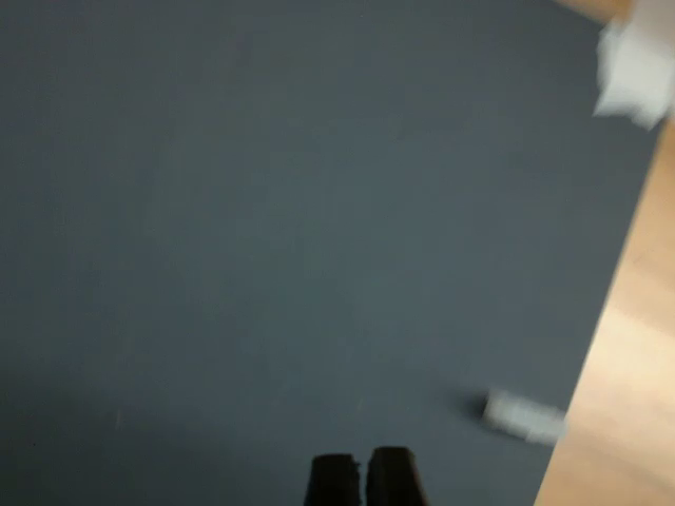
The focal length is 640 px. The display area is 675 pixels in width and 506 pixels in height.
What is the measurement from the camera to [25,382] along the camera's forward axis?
0.236 meters

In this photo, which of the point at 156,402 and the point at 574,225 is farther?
the point at 574,225

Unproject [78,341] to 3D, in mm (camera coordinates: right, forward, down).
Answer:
(-97, 241, 32)

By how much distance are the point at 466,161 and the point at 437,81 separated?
3.7 cm

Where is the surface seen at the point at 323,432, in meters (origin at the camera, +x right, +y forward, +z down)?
(-0.006, 0.255, 0.071)

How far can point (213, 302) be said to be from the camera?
0.252m

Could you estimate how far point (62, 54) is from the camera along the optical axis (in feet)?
0.826

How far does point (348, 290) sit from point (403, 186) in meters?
0.051

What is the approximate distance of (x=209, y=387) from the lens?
24.8cm

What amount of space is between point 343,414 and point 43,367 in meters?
0.114

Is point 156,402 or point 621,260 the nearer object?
point 156,402

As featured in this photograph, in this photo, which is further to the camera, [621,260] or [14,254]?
[621,260]

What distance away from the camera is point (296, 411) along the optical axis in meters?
0.253

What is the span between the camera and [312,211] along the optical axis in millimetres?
263

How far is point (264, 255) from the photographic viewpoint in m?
0.257

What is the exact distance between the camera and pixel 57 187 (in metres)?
0.245

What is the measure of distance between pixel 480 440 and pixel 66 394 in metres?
0.163

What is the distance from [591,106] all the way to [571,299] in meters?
0.089

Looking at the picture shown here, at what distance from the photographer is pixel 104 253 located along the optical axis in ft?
0.807

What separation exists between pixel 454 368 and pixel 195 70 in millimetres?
162

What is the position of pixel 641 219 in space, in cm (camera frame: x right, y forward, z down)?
(13.6, 29.2, -1.6)
